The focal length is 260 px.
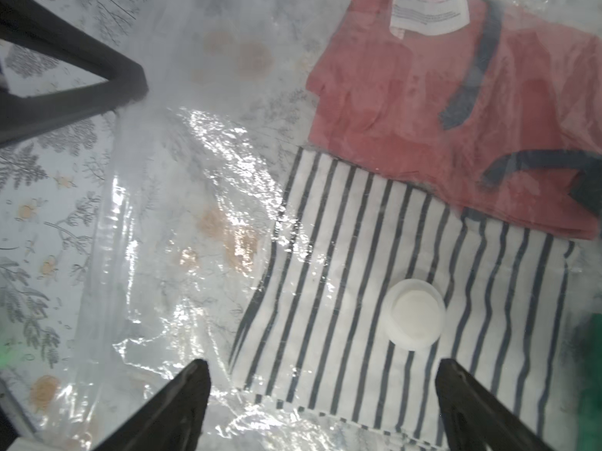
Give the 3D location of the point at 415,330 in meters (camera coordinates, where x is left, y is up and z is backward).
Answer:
(-0.102, -0.087, -0.221)

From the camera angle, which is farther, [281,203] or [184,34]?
[184,34]

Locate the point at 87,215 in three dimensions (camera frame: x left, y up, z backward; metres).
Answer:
(0.204, 0.009, -0.269)

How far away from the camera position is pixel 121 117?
27.7 cm

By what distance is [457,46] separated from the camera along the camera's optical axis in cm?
23.5

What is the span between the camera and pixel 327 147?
24.9cm

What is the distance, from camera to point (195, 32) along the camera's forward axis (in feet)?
0.915

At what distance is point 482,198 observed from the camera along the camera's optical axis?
0.218 metres

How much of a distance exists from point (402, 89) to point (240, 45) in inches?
6.63

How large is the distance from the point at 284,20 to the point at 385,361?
0.326 meters

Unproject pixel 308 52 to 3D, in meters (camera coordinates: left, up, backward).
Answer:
(-0.008, 0.164, -0.264)

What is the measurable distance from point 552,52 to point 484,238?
0.181m

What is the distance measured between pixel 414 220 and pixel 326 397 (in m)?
0.166

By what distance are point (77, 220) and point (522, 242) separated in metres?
0.421

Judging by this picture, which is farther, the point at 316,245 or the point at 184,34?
the point at 184,34

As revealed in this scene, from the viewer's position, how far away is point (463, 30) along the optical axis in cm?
23.8

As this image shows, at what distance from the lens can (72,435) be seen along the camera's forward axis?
24.5 cm

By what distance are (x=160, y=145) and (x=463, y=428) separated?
0.301 metres

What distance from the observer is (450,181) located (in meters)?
0.221

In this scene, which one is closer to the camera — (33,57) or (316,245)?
(316,245)

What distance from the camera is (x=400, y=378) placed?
21.8cm
